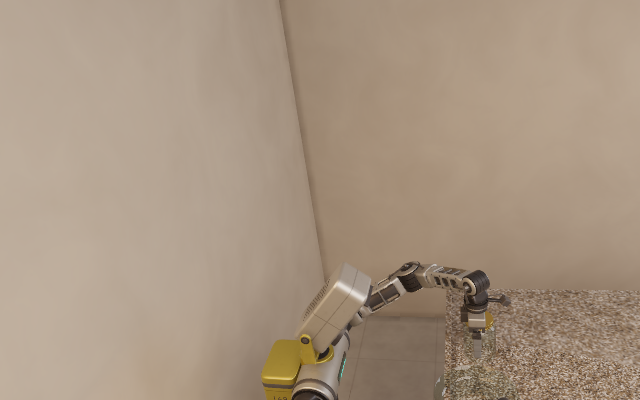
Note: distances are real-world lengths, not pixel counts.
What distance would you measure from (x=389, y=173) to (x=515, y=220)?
74.6cm

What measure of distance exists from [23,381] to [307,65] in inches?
84.52

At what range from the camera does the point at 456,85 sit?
276.5 centimetres

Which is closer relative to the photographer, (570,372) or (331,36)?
(570,372)

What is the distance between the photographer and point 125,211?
146.2 cm

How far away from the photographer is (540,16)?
2.538 meters

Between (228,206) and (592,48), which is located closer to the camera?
(228,206)

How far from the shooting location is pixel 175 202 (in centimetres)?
171.7

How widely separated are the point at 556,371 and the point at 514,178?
132.3 cm

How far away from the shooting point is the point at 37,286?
115.4 cm

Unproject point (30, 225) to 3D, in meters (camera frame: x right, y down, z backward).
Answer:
(-0.606, 0.053, -1.140)

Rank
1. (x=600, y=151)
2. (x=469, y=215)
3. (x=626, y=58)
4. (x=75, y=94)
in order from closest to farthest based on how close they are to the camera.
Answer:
(x=75, y=94) < (x=626, y=58) < (x=600, y=151) < (x=469, y=215)

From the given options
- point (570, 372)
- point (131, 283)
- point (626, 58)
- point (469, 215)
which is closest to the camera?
point (131, 283)

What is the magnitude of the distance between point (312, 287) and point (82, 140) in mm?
2102

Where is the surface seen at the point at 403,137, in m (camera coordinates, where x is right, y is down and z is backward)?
(0.453, -0.339, -2.952)

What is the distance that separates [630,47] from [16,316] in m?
2.661

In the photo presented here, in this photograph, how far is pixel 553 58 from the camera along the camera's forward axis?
8.557 ft

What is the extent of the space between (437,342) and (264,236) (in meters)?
1.403

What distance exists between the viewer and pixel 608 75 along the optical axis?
2.590m

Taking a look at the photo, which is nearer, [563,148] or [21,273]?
[21,273]

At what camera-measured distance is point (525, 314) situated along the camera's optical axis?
209.5 centimetres

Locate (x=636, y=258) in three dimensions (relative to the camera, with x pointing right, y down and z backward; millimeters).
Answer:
(1732, 320, -2979)

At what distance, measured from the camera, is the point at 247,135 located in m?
2.310
